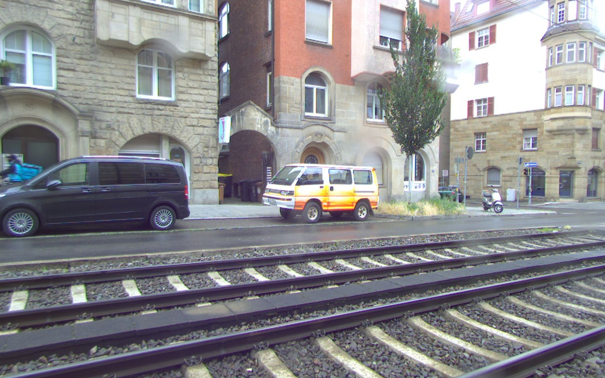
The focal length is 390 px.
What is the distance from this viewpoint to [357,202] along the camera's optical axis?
14.4 m

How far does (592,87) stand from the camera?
3473 centimetres

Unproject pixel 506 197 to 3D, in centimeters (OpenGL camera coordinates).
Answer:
(1856, -70, -3662)

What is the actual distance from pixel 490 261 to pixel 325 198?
6872 mm

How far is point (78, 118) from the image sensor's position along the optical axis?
13.2 metres

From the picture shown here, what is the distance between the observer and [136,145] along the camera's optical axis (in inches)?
590

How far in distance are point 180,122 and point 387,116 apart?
8869 millimetres

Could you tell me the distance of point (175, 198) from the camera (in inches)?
421

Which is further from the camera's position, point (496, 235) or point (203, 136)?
point (203, 136)

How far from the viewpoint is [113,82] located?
13977 millimetres

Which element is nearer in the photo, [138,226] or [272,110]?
[138,226]

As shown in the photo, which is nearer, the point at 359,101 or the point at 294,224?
the point at 294,224

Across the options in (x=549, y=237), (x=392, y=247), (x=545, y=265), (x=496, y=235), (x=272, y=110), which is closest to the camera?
(x=545, y=265)

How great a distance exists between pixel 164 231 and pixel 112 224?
1518 millimetres

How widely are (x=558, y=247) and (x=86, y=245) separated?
37.6 feet

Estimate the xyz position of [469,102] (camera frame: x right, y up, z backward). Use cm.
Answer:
(1662, 824, -3973)

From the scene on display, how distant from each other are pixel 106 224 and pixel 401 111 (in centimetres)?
1178

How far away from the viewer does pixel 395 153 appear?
71.7 feet

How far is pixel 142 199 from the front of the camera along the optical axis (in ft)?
33.4

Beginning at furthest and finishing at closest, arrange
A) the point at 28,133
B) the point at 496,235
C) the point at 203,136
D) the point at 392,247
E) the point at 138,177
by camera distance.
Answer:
the point at 203,136
the point at 28,133
the point at 496,235
the point at 138,177
the point at 392,247

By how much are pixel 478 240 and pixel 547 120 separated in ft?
93.2

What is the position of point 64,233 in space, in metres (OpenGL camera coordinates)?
(-5.77, -1.03, -9.34)

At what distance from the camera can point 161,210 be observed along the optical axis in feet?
34.5
